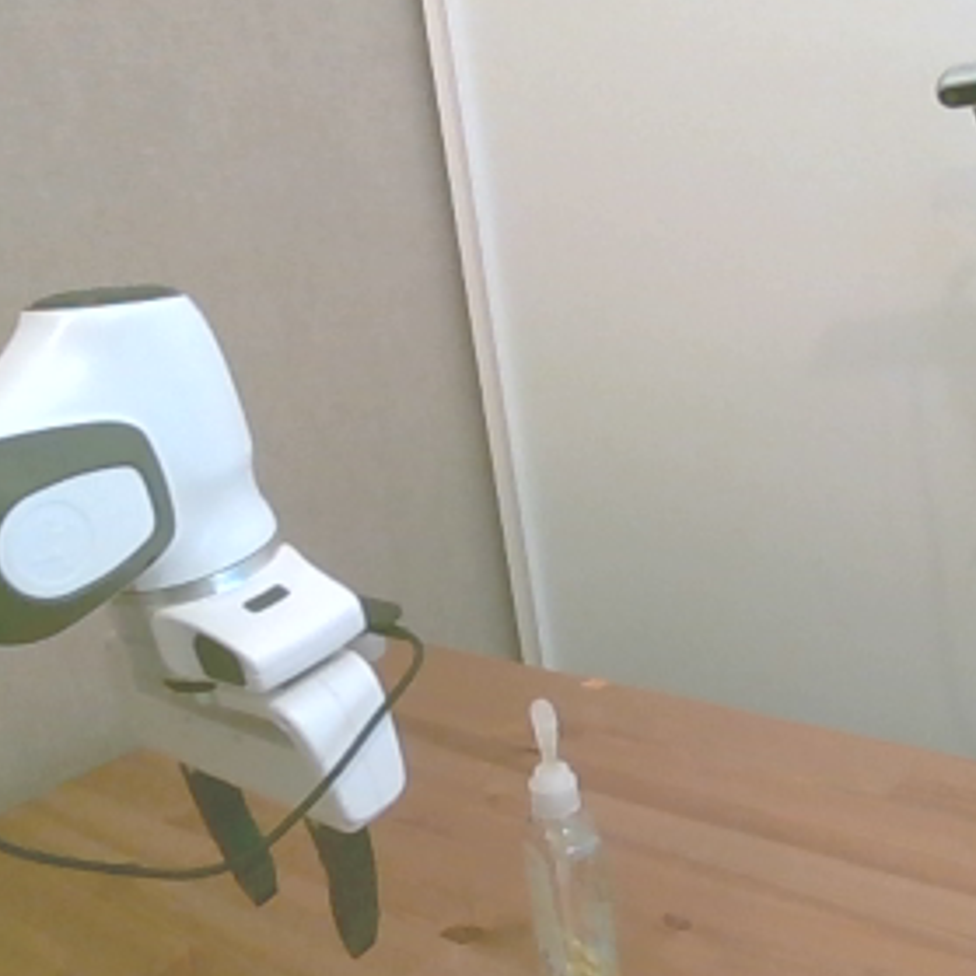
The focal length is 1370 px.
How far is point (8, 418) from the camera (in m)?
0.557
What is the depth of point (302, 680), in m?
0.618
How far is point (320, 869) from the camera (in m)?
0.683
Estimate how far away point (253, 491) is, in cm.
65.1
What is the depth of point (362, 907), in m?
0.697
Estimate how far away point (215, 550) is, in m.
0.627
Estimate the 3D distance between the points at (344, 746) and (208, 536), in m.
0.114
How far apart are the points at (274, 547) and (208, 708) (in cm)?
9.5
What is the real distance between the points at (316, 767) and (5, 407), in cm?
20.5
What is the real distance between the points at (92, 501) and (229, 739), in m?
0.169
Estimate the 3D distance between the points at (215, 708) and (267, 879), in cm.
13.9
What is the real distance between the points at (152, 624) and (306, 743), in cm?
9.2
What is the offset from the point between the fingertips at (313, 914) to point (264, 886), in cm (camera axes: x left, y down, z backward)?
3.2, -0.8, -2.4
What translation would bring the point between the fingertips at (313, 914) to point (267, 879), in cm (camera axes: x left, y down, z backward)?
3.0, -1.1, -2.6
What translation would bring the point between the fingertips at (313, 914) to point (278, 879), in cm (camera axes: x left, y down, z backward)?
2.6, -1.0, -3.1
